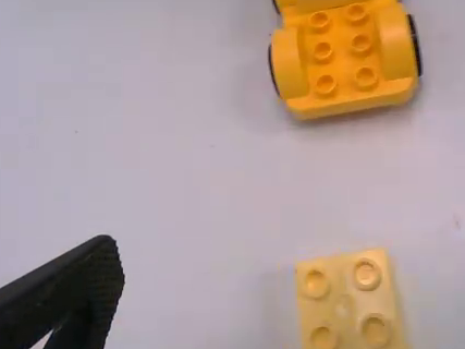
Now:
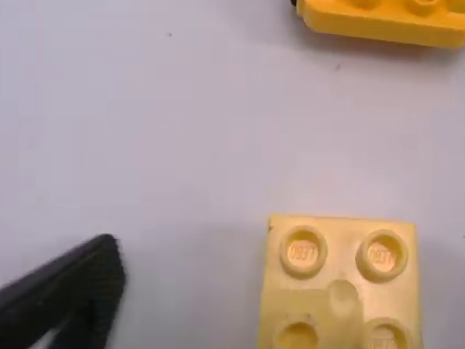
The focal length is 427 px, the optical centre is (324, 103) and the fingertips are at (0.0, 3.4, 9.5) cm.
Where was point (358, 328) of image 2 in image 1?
[358, 323]
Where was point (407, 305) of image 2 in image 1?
[387, 303]
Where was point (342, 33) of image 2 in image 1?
[321, 115]
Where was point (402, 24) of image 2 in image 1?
[358, 100]
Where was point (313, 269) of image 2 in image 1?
[324, 293]
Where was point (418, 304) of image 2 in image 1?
[395, 301]
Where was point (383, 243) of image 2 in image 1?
[366, 266]
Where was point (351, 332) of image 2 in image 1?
[353, 326]
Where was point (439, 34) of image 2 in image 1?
[387, 98]
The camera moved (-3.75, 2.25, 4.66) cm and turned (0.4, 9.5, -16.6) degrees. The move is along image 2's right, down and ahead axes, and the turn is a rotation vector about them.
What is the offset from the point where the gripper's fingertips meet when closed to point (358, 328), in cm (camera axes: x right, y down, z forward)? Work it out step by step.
In image 1: (358, 323)
Lens distortion: small
With the camera's turn undone = (358, 323) rotated by (-0.4, -9.5, 16.6) degrees = (222, 320)
Parallax in x = 222 - 358 = -136 px
Pixels from centre = 222 - 324 = -102 px
Depth = (focal length * move right - pixels from centre * move ahead) / parallax = (427 * (-3.75) - (-102) * 4.66) / (-136) = (-1601.25 - (-475.32)) / (-136) = -1125.93 / (-136) = 8.3 cm
Right of the camera = (x - centre x) * depth / focal length = (358 - 324) * 8.3 / 427 = 0.7 cm
Down from the camera = (y - centre y) * depth / focal length = (328 - 103) * 8.3 / 427 = 4.4 cm
From the fingertips = (right, down, depth) - fingertips = (0.7, 4.4, 8.3) - (0.0, 3.4, 9.5) = (0.7, 1.0, -1.2) cm
Between the fingers? yes
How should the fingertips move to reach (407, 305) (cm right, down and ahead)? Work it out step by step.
In image 1: (387, 303)
Lens distortion: small
With the camera's turn undone = (387, 303) rotated by (-0.4, -9.5, 16.6) degrees = (257, 306)
Parallax in x = 257 - 407 = -150 px
Pixels from centre = 257 - 324 = -67 px
Depth = (focal length * move right - pixels from centre * move ahead) / parallax = (427 * (-3.75) - (-67) * 4.66) / (-150) = (-1601.25 - (-312.22)) / (-150) = -1289.03 / (-150) = 8.6 cm
Right of the camera = (x - centre x) * depth / focal length = (407 - 324) * 8.6 / 427 = 1.7 cm
Down from the camera = (y - centre y) * depth / focal length = (305 - 103) * 8.6 / 427 = 4.1 cm
From the fingertips = (right, down, depth) - fingertips = (1.7, 4.1, 8.6) - (0.0, 3.4, 9.5) = (1.7, 0.7, -0.9) cm
Between the fingers? yes
